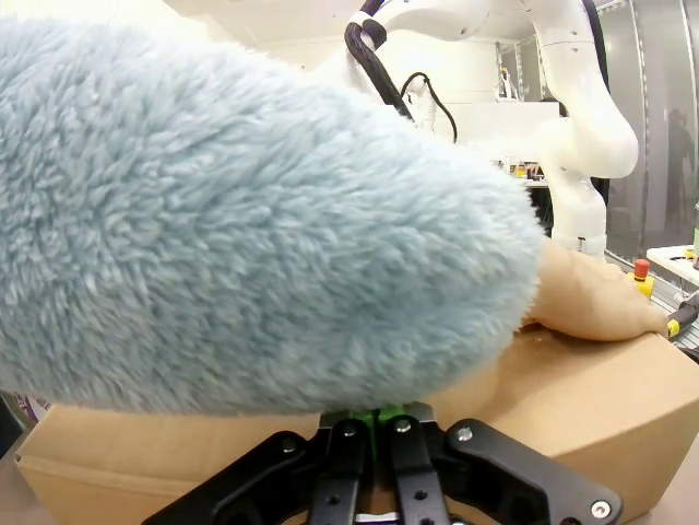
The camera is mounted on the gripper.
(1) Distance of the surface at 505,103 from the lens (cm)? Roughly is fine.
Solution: The surface at 505,103 is at a depth of 212 cm.
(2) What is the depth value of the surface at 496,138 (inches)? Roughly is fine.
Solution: The surface at 496,138 is at a depth of 88 in.
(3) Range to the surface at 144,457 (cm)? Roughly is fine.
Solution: The camera sees the surface at 144,457 at a depth of 13 cm.
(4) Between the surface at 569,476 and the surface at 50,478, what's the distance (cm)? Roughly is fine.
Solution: The Euclidean distance from the surface at 569,476 to the surface at 50,478 measures 18 cm.
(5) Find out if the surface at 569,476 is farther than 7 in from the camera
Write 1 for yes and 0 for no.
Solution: 0
